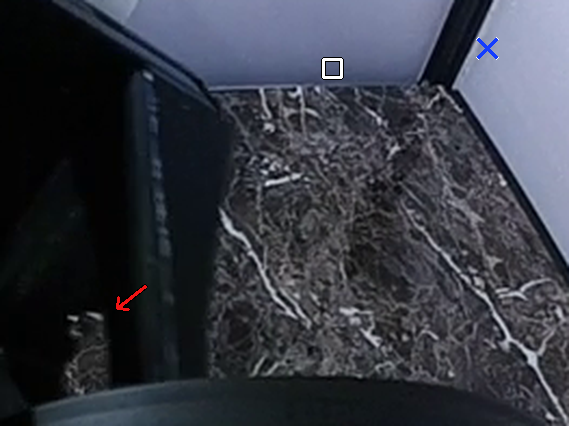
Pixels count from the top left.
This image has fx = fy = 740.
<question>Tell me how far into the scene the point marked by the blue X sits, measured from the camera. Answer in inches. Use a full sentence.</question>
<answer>Relative to the camera, the point marked by the blue X sits at a depth of 32.6in.</answer>
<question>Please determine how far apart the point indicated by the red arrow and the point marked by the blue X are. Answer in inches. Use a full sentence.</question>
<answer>The distance of the point indicated by the red arrow from the point marked by the blue X is about 31.7in.</answer>
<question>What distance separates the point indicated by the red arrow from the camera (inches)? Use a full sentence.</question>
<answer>The depth of the point indicated by the red arrow is 3.7in.</answer>
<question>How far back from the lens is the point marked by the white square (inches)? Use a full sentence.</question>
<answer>The point marked by the white square is at a depth of 34.1in.</answer>
